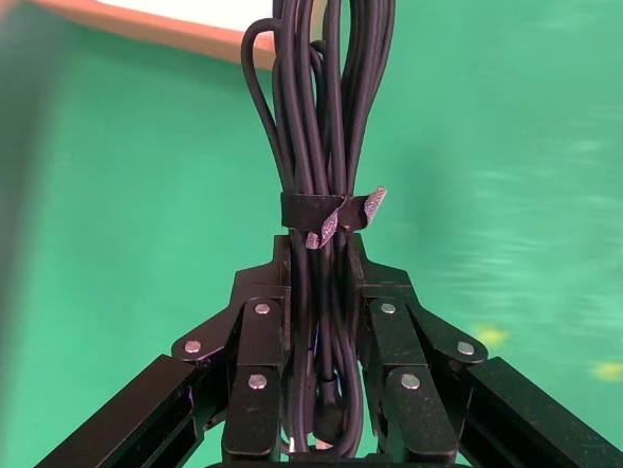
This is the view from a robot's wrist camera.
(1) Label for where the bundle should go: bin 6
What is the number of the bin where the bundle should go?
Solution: Bin 6
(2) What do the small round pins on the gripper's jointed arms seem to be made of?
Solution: Shiny metal
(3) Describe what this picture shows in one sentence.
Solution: A black robotic gripper holds a bundled black cable, wrapped with a strap, above a green surface.
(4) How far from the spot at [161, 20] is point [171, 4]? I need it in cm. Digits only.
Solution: 1.3
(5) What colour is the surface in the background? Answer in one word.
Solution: Green
